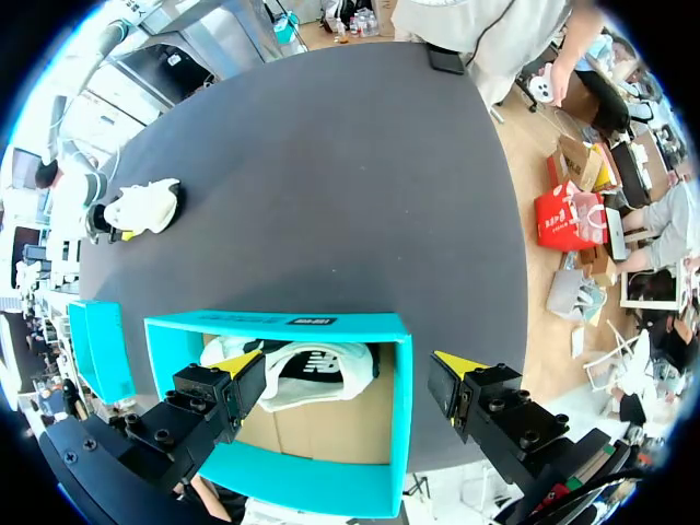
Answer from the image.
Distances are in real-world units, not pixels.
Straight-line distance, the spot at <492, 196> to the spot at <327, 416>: 46.2 cm.
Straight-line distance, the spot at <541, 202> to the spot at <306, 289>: 132.2 cm.
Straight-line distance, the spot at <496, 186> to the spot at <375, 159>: 21.5 cm.
